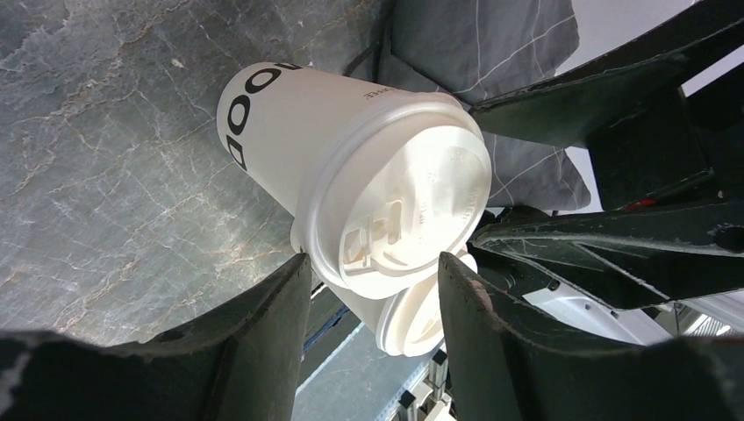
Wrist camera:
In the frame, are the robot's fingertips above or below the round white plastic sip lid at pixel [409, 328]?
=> above
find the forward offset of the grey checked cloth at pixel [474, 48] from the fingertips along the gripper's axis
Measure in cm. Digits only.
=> 18.4
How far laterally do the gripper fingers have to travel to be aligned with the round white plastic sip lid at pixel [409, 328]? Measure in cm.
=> right 2.0
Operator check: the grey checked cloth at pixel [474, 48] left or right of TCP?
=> right
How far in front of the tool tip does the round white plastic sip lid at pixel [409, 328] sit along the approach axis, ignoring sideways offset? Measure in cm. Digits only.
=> 0.8
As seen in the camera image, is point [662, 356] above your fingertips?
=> no
